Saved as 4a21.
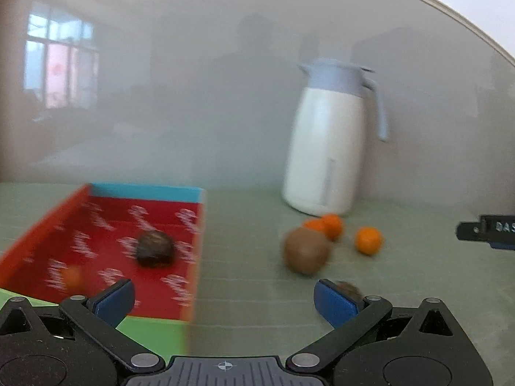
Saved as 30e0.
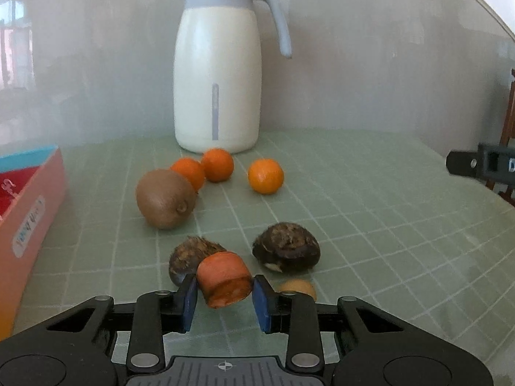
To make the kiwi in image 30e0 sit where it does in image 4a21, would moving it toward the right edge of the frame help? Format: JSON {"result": "yes"}
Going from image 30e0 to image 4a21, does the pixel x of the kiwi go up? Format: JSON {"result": "yes"}
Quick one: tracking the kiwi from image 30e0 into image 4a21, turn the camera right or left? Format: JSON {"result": "right"}
